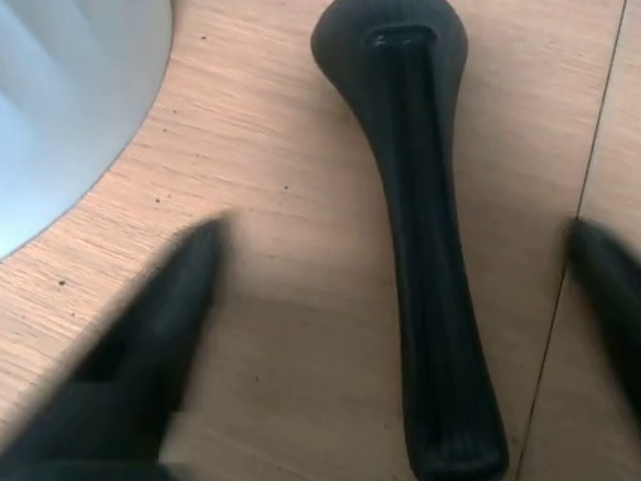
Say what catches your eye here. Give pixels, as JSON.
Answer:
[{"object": "black plastic utensil handle", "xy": [429, 369]}]

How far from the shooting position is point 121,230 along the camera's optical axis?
162 millimetres

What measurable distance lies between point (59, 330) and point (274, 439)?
7.3cm

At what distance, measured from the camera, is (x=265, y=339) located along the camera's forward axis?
0.473 ft

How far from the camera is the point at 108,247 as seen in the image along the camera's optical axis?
0.523ft

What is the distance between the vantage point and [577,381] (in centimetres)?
13.2

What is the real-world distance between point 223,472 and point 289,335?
0.133 ft

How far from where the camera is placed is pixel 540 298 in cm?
14.0

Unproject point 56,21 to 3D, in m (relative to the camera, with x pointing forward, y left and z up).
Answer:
(0.142, 0.073, 0.061)

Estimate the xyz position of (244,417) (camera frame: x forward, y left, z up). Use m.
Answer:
(0.136, 0.021, -0.049)

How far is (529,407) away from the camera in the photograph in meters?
0.13

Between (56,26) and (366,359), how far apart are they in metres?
0.13

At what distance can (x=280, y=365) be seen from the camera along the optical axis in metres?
0.14

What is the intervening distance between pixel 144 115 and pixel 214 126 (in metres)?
0.03

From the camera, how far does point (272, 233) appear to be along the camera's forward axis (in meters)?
0.16
